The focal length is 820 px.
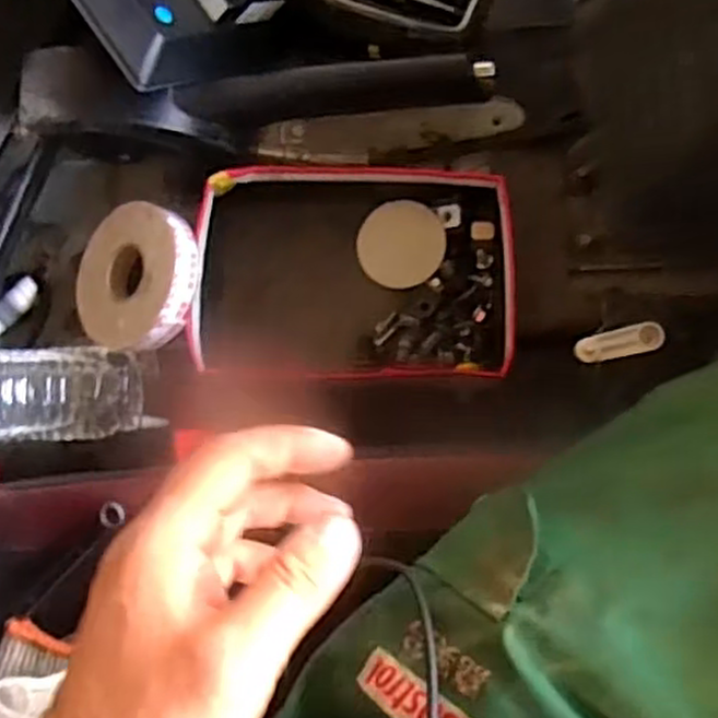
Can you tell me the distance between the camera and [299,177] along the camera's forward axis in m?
0.580

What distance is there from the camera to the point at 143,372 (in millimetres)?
595

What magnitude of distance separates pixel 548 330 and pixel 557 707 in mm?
283

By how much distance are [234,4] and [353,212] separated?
0.512ft

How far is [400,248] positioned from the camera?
22.99 inches

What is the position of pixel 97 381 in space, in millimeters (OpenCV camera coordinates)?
(-173, 15, 555)

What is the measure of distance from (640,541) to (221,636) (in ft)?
0.684

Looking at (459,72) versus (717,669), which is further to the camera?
(459,72)

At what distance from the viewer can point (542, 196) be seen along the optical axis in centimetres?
59.2

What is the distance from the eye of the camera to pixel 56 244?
647 millimetres

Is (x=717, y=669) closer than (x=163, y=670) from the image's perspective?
No

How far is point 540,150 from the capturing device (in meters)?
0.595

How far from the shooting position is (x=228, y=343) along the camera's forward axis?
592mm

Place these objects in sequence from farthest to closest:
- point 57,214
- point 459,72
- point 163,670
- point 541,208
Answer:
point 57,214 → point 541,208 → point 459,72 → point 163,670

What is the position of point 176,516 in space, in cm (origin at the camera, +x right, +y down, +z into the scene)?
(-6.1, 5.3, 27.7)

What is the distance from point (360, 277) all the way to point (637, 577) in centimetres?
30.6

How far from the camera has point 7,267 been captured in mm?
608

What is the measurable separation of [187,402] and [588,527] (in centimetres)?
32.8

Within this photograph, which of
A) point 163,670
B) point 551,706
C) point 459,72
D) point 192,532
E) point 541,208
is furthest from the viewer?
point 541,208

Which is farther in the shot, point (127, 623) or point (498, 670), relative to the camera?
point (498, 670)

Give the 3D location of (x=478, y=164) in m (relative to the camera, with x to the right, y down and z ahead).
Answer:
(0.089, -0.146, 0.606)

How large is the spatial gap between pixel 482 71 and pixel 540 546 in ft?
1.013

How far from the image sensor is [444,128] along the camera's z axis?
0.609 metres
